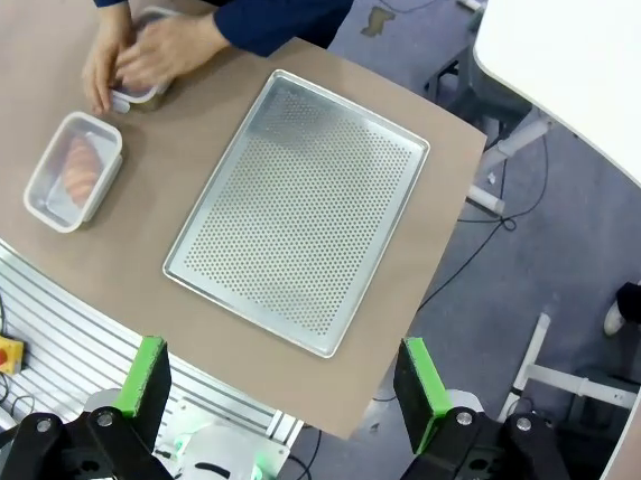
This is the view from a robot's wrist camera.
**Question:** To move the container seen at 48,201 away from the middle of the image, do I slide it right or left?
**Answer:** left

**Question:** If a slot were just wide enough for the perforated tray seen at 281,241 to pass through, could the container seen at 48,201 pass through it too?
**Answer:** yes

